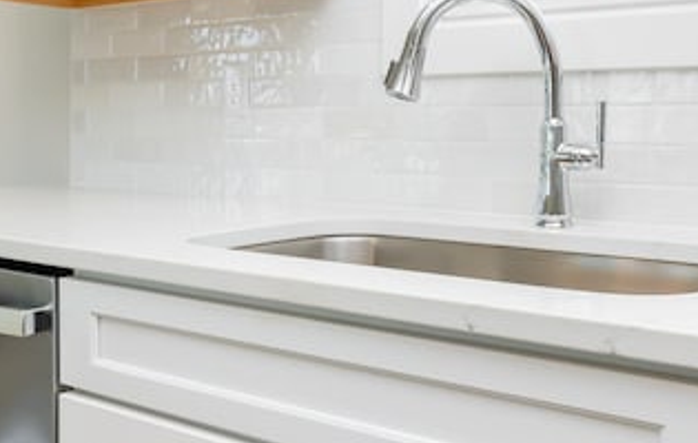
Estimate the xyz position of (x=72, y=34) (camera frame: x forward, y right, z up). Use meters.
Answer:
(2.27, -0.72, 0.50)

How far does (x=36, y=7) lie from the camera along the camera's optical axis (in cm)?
234

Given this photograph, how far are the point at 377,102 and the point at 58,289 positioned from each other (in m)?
0.69

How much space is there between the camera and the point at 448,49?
4.92 ft

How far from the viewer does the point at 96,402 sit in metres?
1.18

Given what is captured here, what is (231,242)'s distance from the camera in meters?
1.32

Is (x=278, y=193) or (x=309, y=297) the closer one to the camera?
(x=309, y=297)

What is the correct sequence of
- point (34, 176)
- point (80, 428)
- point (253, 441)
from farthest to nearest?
point (34, 176) → point (80, 428) → point (253, 441)

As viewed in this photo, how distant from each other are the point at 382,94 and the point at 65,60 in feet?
3.50

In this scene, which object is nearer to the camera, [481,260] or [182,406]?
[182,406]

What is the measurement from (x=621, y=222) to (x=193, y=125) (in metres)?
1.06

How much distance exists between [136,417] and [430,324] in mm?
496

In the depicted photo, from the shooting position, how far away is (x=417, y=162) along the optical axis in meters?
1.58

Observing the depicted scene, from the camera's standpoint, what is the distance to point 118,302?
113 cm

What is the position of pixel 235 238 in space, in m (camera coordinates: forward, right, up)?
(1.33, -0.17, -0.02)

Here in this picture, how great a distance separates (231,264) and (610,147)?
0.68m

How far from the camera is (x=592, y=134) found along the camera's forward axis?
1.34 m

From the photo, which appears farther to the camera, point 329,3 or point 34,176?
point 34,176

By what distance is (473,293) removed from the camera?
0.79 meters

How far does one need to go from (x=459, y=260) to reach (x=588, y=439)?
685 millimetres

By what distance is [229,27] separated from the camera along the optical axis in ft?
6.16

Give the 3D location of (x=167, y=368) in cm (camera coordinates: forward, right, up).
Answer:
(109, -22, -18)

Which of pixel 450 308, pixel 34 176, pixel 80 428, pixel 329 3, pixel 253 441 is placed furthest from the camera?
pixel 34 176
